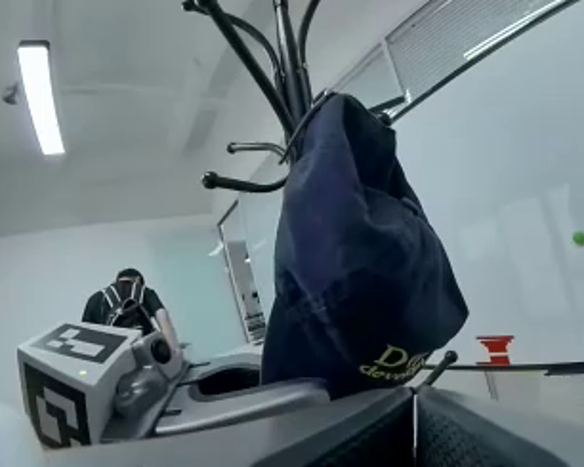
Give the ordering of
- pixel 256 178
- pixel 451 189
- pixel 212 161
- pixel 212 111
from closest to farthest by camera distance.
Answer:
pixel 451 189, pixel 256 178, pixel 212 111, pixel 212 161

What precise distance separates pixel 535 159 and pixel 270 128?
222.8cm

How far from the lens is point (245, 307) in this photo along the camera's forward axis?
3.69 m

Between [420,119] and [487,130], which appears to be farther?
[420,119]

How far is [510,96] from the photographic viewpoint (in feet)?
1.77

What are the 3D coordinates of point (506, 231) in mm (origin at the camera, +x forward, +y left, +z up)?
(582, -524, 13)

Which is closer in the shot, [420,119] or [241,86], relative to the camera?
[420,119]

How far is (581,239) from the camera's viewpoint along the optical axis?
41.1 centimetres

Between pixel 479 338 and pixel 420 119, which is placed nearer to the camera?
pixel 479 338

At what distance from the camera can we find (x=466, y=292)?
0.70m

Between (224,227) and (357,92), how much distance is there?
8.933 feet

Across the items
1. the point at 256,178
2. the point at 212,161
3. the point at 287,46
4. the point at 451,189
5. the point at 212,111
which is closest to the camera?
the point at 287,46

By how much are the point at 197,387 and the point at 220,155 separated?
361.9cm

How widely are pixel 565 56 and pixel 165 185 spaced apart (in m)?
4.10

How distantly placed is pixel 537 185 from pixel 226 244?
144.72 inches

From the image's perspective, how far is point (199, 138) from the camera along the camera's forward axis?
12.583ft

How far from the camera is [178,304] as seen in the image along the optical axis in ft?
11.47

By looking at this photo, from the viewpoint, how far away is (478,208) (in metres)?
0.66

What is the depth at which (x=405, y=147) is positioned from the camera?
0.88 m

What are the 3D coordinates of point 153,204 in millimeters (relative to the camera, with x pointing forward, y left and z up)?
(3741, 1704, 349)

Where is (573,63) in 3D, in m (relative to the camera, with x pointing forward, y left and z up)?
(0.386, -0.572, 0.416)

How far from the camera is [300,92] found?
402 millimetres

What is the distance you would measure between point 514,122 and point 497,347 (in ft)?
2.05
